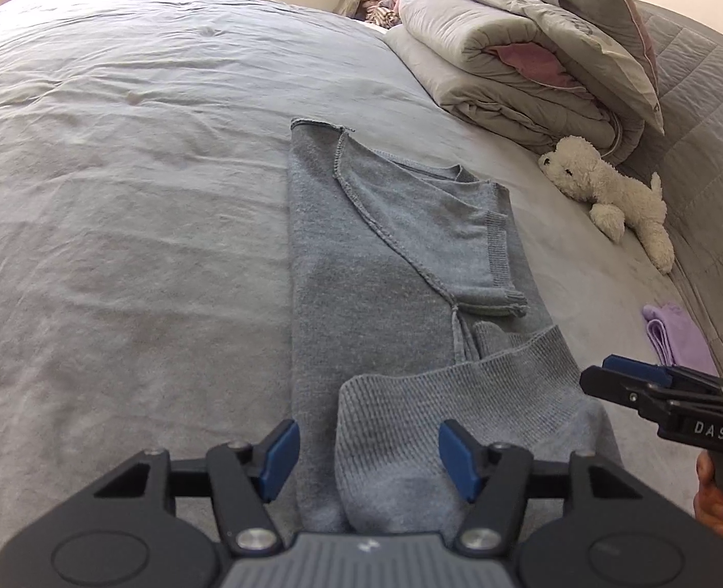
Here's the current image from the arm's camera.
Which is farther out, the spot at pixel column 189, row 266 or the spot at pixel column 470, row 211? That would be the spot at pixel column 470, row 211.
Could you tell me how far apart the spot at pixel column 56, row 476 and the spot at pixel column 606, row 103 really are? I get 103.2cm.
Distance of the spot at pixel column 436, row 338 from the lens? Roughly 24.0cm from the viewpoint.
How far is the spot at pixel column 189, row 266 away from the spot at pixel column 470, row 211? About 27.8cm.
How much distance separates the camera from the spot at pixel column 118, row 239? About 21.4cm from the camera.
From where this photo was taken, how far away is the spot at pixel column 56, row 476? Depth: 11.7cm.
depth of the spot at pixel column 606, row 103 Depth: 66.8cm.
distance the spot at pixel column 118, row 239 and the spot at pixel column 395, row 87 Straight line: 56.4cm.
